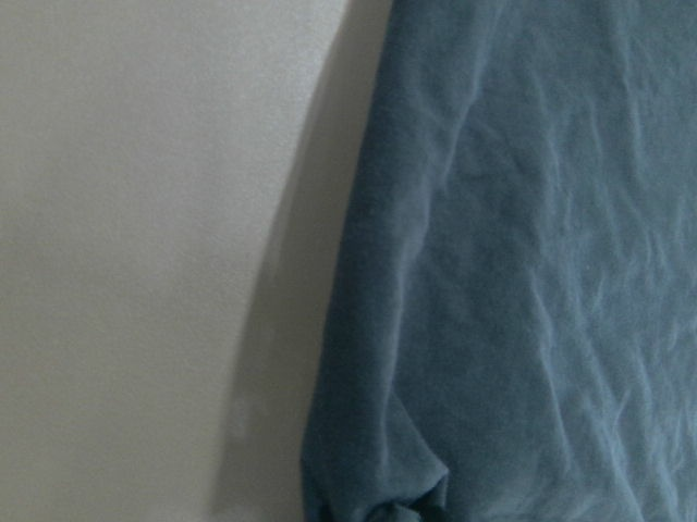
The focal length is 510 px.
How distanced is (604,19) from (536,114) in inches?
2.54

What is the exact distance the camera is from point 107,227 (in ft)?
0.399

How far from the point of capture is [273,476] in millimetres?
147

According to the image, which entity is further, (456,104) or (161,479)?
(456,104)

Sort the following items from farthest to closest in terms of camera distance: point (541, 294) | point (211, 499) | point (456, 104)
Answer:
1. point (541, 294)
2. point (456, 104)
3. point (211, 499)

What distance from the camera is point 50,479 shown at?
0.119m

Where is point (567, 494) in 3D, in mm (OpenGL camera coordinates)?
(88, -93, -204)

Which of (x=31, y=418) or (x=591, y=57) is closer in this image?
(x=31, y=418)

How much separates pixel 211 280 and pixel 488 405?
0.106 m

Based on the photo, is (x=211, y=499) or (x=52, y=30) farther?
(x=211, y=499)

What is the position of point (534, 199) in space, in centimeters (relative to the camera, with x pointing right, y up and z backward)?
(6.9, 2.4, -19.0)

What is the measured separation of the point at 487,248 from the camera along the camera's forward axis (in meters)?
0.182

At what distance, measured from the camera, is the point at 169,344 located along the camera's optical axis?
13.1cm

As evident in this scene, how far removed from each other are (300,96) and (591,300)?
6.12 inches

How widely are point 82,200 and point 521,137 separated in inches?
5.81

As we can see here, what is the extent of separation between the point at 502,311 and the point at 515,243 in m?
0.026

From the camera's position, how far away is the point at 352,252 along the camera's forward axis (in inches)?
6.06

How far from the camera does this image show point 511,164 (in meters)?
0.186

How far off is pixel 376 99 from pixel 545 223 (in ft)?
0.275

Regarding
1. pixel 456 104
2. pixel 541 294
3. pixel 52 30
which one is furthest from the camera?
pixel 541 294

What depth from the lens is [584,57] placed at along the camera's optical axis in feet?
0.689

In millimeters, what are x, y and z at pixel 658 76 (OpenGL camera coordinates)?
(147, 89, -239)

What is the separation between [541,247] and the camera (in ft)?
0.636
